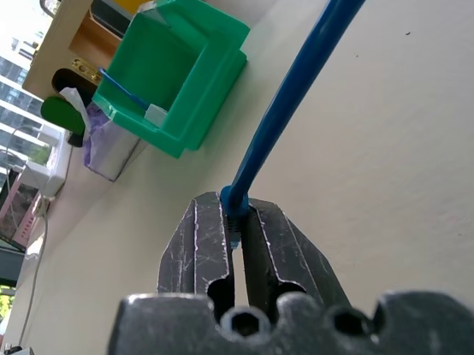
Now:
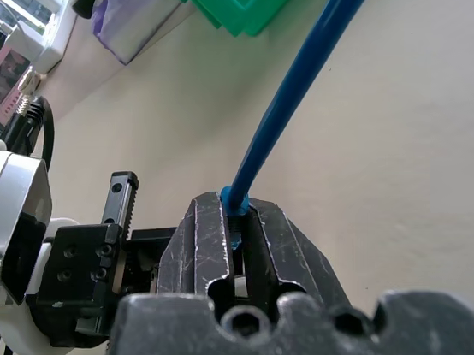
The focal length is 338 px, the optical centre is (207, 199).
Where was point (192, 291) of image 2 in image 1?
on the gripper
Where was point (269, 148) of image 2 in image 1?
on the gripper
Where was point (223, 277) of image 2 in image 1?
on the gripper
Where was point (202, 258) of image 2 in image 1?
on the gripper
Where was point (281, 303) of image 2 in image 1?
on the gripper
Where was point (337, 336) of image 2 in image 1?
on the gripper
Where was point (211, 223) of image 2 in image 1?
on the gripper
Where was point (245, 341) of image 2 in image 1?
on the gripper
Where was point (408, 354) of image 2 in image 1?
on the gripper
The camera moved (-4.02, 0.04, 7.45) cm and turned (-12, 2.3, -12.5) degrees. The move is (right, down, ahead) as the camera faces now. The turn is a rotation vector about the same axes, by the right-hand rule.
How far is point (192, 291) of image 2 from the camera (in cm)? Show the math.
Match in image 1: it moves with the camera, so can't triangulate
Depth ~ 6.0 cm
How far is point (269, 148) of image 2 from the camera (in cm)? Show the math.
Match in image 1: it moves with the camera, so can't triangulate
Depth ~ 7.2 cm
